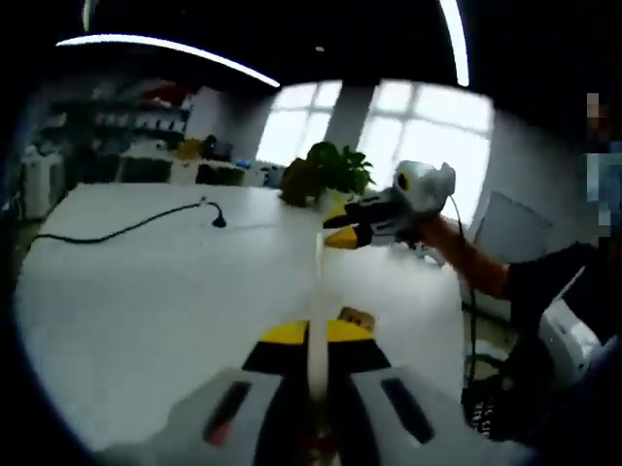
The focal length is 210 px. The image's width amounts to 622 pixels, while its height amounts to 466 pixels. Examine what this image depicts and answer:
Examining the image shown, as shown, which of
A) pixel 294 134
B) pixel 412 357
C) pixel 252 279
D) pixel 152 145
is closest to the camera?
pixel 412 357

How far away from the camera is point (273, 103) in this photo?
3.740 meters

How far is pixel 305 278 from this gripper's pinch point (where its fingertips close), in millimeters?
153

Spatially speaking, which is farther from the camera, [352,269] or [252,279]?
[352,269]

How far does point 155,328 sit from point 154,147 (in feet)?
9.788

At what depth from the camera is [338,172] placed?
1053mm

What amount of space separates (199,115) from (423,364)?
5228 millimetres

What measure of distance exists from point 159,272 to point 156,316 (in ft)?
0.242

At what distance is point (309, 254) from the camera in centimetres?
36.0

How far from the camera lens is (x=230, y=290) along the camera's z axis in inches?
7.96

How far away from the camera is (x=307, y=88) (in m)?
3.210

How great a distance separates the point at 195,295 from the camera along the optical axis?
17.3cm

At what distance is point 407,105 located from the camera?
2.233 meters

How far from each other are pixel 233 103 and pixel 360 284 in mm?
5392

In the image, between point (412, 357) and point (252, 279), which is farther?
point (252, 279)

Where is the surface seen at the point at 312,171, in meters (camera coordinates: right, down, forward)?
(-0.024, -0.322, 1.079)

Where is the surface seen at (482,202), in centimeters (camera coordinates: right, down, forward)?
(185.1, -31.3, 170.2)

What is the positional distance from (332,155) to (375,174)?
1782 millimetres

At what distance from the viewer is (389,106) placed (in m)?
2.400

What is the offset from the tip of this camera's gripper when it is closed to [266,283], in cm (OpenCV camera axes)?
(-5.8, 1.5, 11.2)

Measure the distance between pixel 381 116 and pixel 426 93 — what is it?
0.778 metres

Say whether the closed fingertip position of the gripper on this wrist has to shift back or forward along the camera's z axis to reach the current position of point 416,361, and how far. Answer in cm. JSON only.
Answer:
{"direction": "forward", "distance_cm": 2.8}

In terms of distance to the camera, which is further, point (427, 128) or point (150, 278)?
point (427, 128)

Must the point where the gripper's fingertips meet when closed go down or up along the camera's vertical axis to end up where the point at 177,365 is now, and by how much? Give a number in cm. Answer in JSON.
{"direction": "down", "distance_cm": 4.5}

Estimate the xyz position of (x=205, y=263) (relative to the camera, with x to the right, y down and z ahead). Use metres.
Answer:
(-0.145, 0.043, 0.235)

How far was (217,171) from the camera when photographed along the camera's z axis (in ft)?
9.943

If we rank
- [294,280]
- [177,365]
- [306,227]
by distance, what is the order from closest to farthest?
[177,365], [294,280], [306,227]
